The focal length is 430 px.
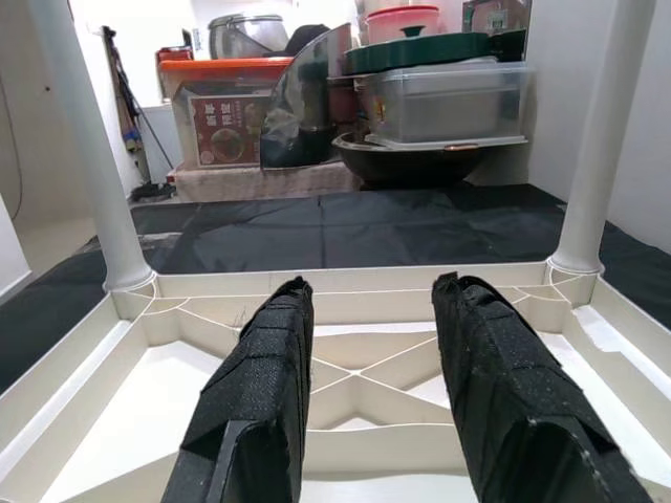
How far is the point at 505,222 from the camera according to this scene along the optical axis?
691mm

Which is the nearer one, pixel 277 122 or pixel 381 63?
pixel 381 63

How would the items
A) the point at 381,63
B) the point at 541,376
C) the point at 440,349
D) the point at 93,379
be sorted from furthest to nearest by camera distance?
the point at 381,63 → the point at 93,379 → the point at 440,349 → the point at 541,376

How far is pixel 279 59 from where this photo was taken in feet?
3.69

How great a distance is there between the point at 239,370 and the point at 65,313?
0.49 meters

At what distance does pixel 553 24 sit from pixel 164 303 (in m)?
0.80

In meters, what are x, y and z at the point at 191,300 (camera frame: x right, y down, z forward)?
(-0.146, 0.057, 0.424)

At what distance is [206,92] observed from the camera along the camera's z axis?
1138 millimetres

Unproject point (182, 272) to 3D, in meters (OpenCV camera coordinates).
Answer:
(-0.200, 0.039, 0.551)

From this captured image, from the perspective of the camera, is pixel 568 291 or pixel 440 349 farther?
pixel 568 291

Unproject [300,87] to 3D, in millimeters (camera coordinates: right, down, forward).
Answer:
(-104, -422, 1172)

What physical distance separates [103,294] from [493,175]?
2.666ft

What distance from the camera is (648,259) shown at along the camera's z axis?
1.795ft

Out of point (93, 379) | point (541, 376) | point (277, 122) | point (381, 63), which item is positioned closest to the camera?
point (541, 376)

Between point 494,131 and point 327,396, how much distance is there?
2.456 feet

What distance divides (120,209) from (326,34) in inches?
36.77

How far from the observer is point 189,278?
47.2 cm

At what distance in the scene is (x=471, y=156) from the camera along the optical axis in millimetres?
873

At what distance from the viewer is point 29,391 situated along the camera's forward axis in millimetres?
316

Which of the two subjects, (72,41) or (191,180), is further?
(191,180)

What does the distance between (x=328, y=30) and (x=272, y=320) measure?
126.2cm

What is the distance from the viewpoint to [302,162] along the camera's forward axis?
124.0cm

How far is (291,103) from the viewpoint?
117.5cm
